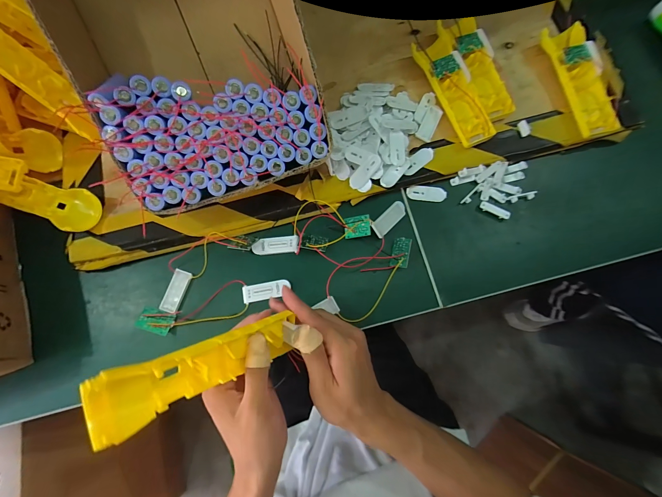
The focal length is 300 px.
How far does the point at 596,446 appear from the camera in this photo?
915 mm

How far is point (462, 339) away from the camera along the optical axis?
1.078 m

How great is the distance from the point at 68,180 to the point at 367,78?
422mm

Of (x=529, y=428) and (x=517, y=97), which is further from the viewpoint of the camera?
(x=529, y=428)

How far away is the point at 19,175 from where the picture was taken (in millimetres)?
362

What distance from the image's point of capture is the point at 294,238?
1.225 feet

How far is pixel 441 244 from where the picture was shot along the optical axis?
36.6cm

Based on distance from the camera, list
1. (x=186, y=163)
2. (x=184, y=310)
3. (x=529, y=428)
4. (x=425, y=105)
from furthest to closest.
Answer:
1. (x=529, y=428)
2. (x=425, y=105)
3. (x=184, y=310)
4. (x=186, y=163)

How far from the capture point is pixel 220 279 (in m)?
0.372

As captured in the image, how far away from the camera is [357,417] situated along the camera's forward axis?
277 millimetres

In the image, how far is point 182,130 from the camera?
0.297 meters

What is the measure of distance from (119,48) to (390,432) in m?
0.497

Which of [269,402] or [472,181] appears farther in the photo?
[472,181]

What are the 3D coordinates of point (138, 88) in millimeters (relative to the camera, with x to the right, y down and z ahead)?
(-188, -156, 290)

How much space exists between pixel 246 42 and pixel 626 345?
3.670 ft

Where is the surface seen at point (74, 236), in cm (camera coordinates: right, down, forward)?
(-31.6, -1.5, 36.6)

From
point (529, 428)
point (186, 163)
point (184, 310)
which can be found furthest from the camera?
point (529, 428)

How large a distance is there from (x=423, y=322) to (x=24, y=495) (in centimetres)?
99.4

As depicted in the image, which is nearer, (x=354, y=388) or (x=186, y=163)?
(x=354, y=388)

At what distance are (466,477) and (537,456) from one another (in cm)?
77.9

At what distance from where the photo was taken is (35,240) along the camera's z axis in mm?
380

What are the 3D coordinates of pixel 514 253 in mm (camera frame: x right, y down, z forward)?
(222, 6, 359)

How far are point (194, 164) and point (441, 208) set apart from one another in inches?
11.65
